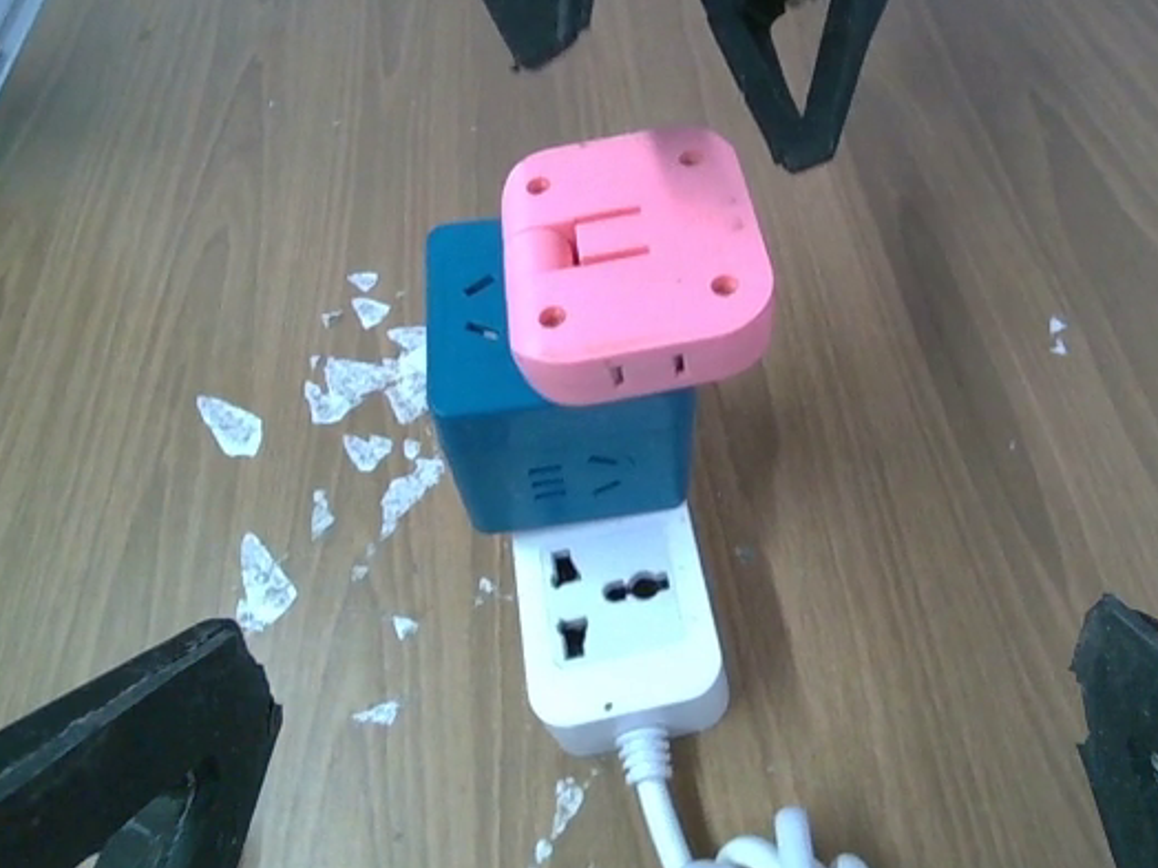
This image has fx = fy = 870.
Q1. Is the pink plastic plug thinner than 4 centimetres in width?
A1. no

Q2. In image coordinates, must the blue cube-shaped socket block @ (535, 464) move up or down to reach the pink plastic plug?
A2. up

